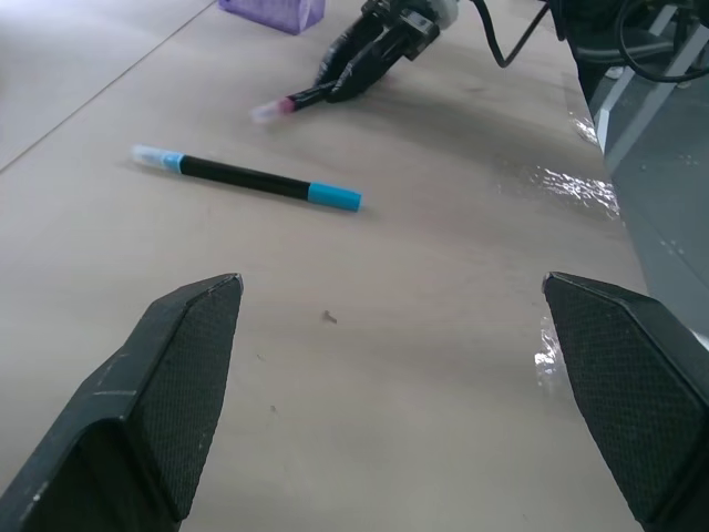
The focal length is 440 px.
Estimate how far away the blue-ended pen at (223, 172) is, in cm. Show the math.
Real size ≈ 14.5 cm
Edge pixels: (131, 153), (360, 202)
Size in the image = sqrt((360 - 131)^2 + (202 - 153)^2) = 234 px
Distance from the camera = focal length * real size / size in the image = 440 * 14.5 / 234 = 27.3 cm
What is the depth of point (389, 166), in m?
0.304
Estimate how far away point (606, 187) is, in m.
0.331
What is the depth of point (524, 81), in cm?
42.4
